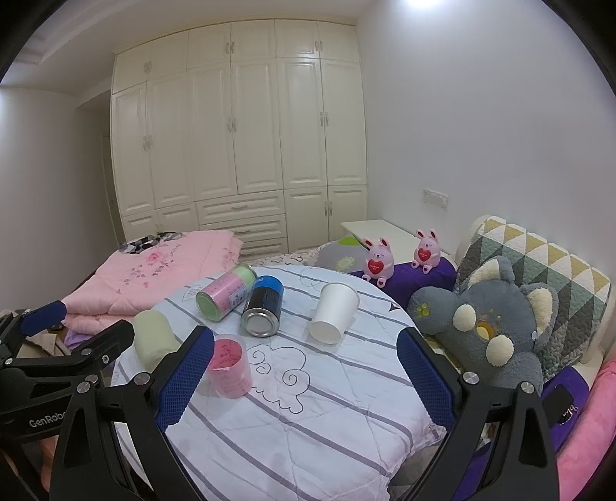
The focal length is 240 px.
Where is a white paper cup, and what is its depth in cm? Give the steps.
Position in the image: (338, 301)
Opposite edges: (325, 343), (344, 283)
Size in pixels = √((344 - 325)² + (343 - 283)²) = 63 px
True size ≈ 10.3 cm
Depth = focal length · true size / size in pixels = 240 · 10.3 / 63 = 39.2 cm
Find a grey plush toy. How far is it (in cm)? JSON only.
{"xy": [495, 327], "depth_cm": 51.8}
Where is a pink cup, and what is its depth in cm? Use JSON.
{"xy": [230, 374], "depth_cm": 24.7}
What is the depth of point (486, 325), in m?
0.552
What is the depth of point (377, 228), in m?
1.719
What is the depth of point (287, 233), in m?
2.170
